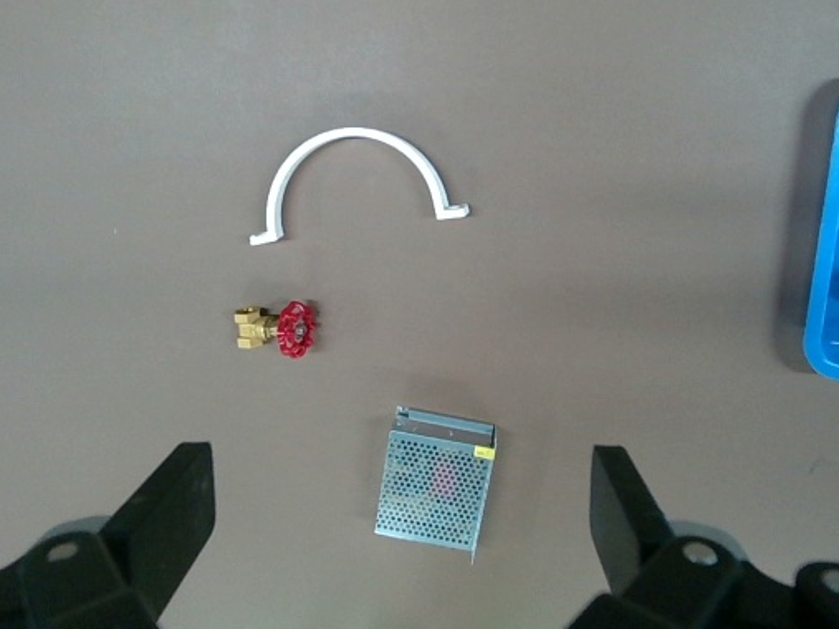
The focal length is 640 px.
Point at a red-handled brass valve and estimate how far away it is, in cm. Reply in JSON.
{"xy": [292, 326], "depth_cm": 57.6}
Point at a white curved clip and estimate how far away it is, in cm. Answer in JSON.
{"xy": [445, 211], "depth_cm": 56.5}
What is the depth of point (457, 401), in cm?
62.0
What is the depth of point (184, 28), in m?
0.576
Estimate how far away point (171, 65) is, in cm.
58.3
